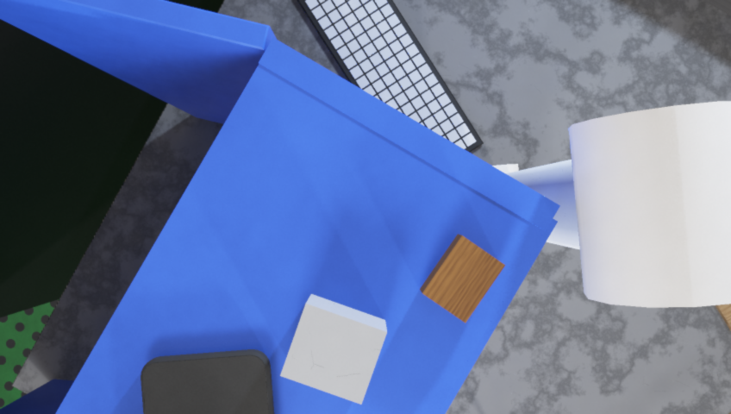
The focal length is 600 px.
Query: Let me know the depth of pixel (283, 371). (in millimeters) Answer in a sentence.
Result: The distance from the camera to pixel (283, 371) is 307 mm.
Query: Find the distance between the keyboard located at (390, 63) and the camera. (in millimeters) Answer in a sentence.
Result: Along the camera's viewing axis, the keyboard located at (390, 63) is 964 mm out.
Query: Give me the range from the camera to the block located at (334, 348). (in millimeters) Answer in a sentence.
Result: The block located at (334, 348) has a depth from the camera of 307 mm.
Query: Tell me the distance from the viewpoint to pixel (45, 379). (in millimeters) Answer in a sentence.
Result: Measured from the camera, pixel (45, 379) is 985 mm away.
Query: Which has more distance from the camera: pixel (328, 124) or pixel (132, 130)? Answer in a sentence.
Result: Of pixel (132, 130) and pixel (328, 124), the one sitting further away is pixel (132, 130).
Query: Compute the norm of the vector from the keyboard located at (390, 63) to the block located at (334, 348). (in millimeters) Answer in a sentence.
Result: Measured point to point, the keyboard located at (390, 63) and the block located at (334, 348) are 727 mm apart.
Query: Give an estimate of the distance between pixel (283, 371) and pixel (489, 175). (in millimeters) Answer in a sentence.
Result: From pixel (283, 371) to pixel (489, 175) it is 154 mm.
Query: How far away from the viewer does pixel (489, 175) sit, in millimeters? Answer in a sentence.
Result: The image puts pixel (489, 175) at a depth of 337 mm.
